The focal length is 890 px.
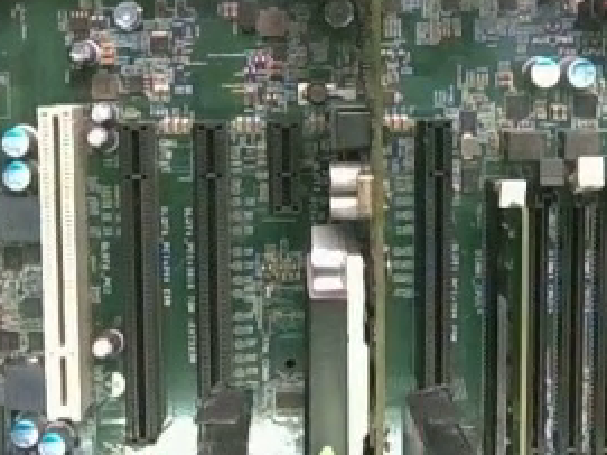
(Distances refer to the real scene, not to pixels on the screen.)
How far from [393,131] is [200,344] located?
0.081 metres

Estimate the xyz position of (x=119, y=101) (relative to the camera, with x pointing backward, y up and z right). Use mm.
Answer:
(-245, 35, -52)

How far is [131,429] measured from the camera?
0.256 m

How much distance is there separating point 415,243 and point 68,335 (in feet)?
0.325

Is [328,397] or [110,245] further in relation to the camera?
[110,245]

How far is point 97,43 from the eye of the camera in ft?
0.793

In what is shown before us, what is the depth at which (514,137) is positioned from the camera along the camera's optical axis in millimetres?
242

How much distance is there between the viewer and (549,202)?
0.782 feet

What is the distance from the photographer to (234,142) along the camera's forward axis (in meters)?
0.246

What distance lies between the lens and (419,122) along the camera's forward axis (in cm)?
23.9

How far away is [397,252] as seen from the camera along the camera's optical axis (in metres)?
0.250

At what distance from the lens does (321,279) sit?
187 millimetres

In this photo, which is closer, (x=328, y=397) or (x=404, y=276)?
(x=328, y=397)

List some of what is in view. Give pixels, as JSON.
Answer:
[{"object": "gpu", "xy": [341, 337]}]

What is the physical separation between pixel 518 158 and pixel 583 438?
0.083 m

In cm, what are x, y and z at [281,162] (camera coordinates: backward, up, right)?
(-24.3, 1.8, -0.6)

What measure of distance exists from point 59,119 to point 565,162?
0.447ft
